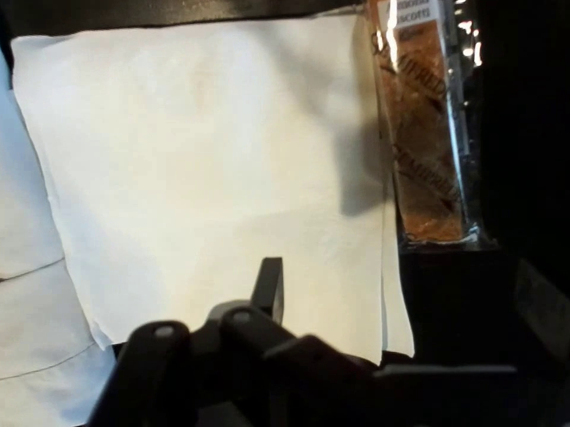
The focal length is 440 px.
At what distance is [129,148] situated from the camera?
21.3 centimetres

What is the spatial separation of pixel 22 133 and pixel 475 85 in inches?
8.07

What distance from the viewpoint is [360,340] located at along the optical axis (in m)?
0.23

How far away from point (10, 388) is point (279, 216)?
183 mm

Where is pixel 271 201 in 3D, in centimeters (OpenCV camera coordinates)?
(-0.6, -0.6, 21.0)

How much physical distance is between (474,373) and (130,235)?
0.621 feet

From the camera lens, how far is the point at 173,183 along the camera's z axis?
0.22 m

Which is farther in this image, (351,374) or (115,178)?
(115,178)

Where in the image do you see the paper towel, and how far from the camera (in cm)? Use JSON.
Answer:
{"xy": [205, 148], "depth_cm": 20.5}

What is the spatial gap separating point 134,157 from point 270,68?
80mm

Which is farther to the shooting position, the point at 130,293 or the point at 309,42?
the point at 130,293

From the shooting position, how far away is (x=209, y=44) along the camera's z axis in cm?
18.4

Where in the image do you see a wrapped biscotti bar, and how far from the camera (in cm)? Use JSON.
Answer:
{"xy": [421, 130], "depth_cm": 16.9}

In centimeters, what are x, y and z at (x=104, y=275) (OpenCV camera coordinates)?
(-9.8, 3.4, 24.7)

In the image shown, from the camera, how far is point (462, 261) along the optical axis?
0.21 metres

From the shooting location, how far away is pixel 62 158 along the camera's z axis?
221 millimetres

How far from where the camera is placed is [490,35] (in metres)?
0.16

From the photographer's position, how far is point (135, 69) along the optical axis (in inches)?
7.68

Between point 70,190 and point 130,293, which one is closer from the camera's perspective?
point 70,190
